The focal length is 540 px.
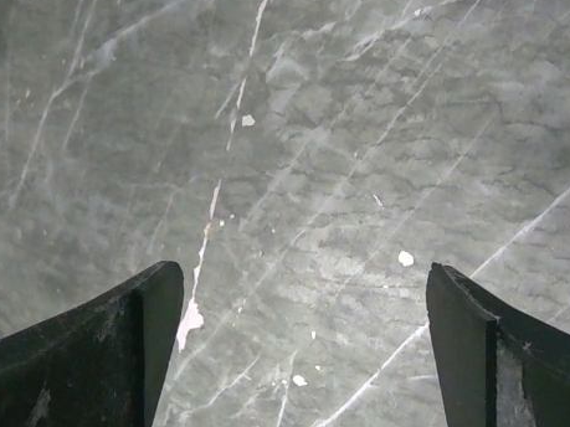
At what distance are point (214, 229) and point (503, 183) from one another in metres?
0.16

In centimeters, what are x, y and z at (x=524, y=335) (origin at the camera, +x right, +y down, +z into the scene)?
(4.1, 2.1, 8.8)

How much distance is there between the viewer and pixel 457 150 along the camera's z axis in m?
0.23

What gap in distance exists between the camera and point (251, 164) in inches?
11.55

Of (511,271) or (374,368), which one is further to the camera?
(374,368)

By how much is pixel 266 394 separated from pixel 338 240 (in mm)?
103

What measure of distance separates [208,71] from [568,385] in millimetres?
271

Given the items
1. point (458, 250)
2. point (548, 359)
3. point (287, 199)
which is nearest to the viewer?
point (548, 359)

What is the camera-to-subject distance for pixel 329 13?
0.837 feet

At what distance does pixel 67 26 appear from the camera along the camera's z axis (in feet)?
1.21

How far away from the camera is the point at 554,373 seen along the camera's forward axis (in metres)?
0.07

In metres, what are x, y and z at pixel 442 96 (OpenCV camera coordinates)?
(0.069, -0.051, 0.229)

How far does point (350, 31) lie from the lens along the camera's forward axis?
250mm

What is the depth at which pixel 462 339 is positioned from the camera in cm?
10.8

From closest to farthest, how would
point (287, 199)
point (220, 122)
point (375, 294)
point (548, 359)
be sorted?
point (548, 359), point (375, 294), point (287, 199), point (220, 122)

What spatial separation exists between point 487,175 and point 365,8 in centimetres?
9.5

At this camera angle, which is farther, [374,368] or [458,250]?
[374,368]

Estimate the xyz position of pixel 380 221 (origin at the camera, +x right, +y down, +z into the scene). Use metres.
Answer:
(0.045, 0.004, 0.253)

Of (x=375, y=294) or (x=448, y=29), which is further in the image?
(x=375, y=294)

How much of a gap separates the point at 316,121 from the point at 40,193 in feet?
0.80

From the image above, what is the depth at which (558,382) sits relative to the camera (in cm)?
6.5

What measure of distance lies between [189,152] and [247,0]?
9.1 cm

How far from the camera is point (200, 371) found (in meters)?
0.33
